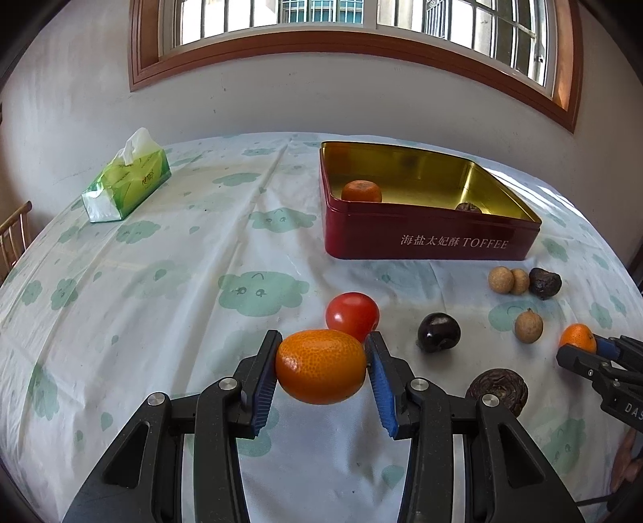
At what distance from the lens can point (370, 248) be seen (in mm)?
195

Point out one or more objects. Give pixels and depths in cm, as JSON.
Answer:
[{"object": "red tin box", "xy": [426, 237], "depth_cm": 18.9}, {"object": "green tissue pack", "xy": [126, 181], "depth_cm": 24.0}]

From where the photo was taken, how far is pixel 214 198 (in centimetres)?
27.2

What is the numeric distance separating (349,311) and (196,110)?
772mm

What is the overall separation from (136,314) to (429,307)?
22.4 centimetres

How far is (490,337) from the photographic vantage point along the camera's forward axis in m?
0.15

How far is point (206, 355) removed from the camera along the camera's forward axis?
135 millimetres

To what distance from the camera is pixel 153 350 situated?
132mm

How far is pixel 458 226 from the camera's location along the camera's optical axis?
0.595 feet

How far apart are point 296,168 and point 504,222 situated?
285mm

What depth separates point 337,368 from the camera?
0.315ft

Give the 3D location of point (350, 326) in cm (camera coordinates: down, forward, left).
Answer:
(2.9, 13.3, -1.5)

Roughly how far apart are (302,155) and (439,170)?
0.742ft

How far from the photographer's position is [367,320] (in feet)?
0.44

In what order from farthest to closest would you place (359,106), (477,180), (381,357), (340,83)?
(359,106) → (340,83) → (477,180) → (381,357)

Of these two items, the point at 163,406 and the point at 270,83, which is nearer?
the point at 163,406

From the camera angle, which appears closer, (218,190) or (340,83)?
(218,190)

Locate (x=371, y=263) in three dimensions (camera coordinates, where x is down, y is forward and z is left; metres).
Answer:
(-0.008, 0.199, -0.040)
